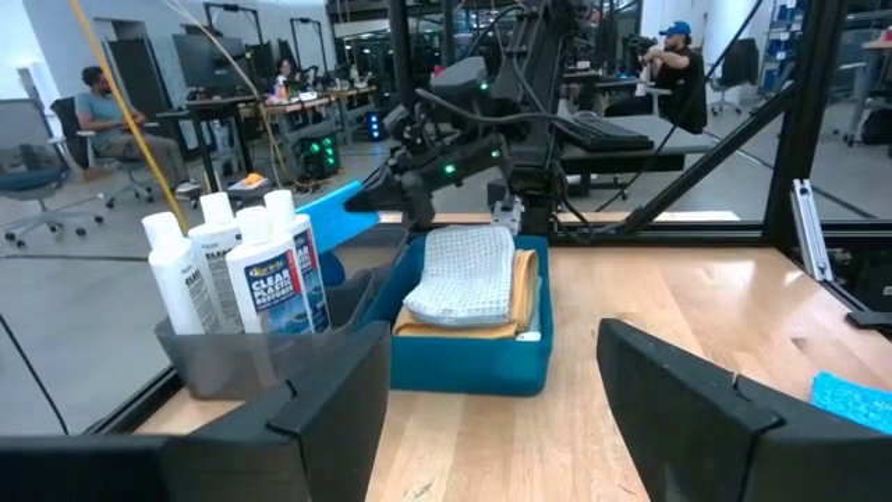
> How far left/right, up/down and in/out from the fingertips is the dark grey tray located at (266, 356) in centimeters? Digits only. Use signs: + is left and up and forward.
[18.0, -17.4, 26.2]
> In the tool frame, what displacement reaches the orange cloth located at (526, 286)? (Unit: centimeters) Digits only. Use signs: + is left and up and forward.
[-7.6, -15.4, 37.6]
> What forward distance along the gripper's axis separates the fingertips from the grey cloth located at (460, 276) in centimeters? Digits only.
38.2
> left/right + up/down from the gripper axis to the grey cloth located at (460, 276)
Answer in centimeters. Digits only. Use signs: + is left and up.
[-0.1, -14.4]
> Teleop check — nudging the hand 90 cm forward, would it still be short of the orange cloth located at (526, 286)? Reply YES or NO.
NO
